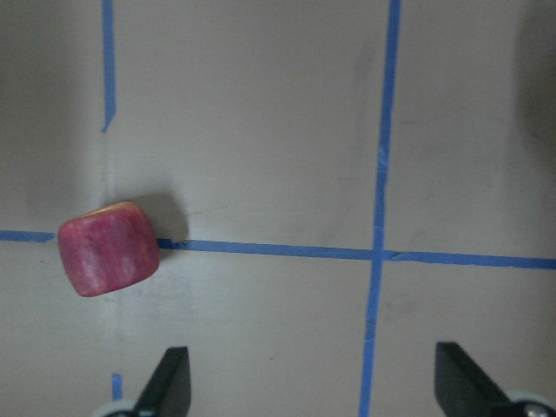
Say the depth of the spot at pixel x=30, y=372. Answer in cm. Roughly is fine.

Roughly 40 cm from the viewpoint.

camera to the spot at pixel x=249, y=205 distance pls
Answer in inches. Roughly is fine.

I'd say 14 in.

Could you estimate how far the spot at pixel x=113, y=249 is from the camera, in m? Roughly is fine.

It's 0.32 m away.

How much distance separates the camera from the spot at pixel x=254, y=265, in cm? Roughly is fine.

The camera is 37 cm from the spot at pixel x=254, y=265.

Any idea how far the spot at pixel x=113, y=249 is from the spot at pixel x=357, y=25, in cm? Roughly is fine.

~27 cm

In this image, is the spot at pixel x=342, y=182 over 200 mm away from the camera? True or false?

true

